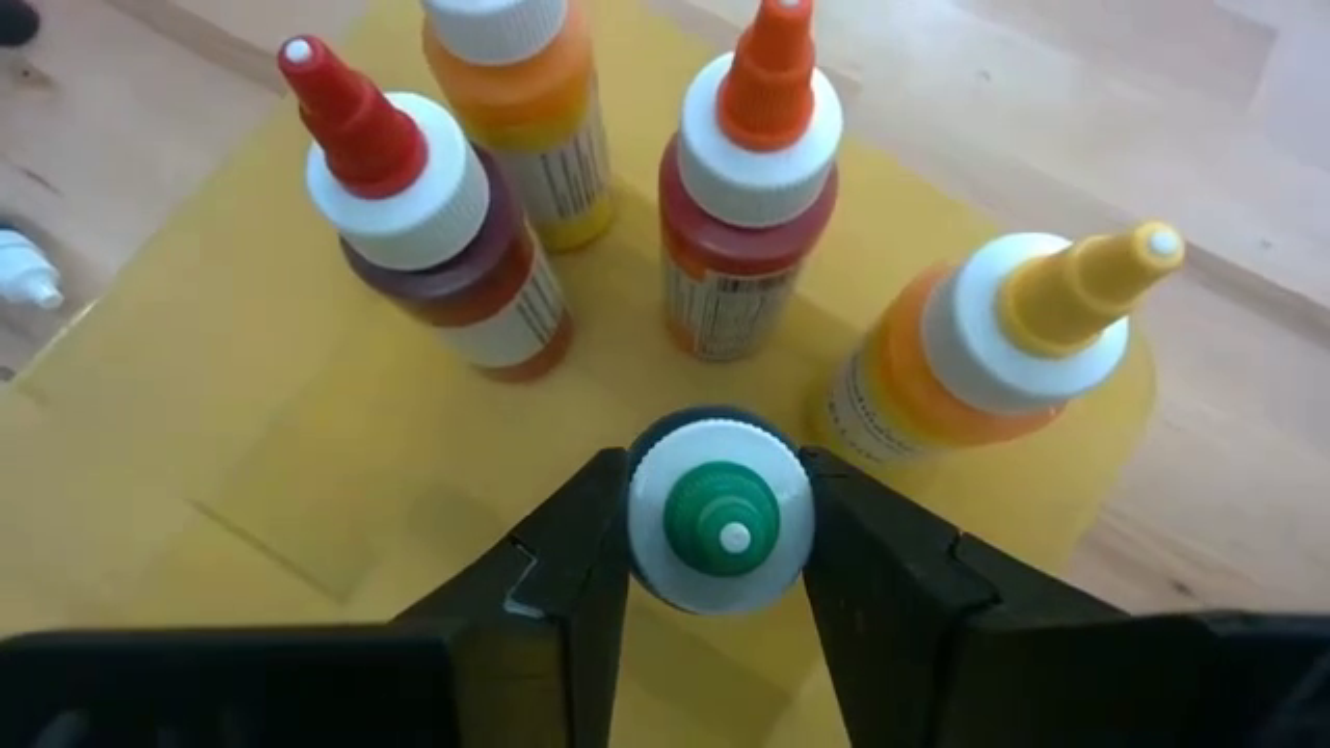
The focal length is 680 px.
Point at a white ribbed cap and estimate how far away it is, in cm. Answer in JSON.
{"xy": [491, 32], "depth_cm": 12.2}
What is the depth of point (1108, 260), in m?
0.083
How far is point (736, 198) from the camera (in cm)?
11.2
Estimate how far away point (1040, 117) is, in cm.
21.8
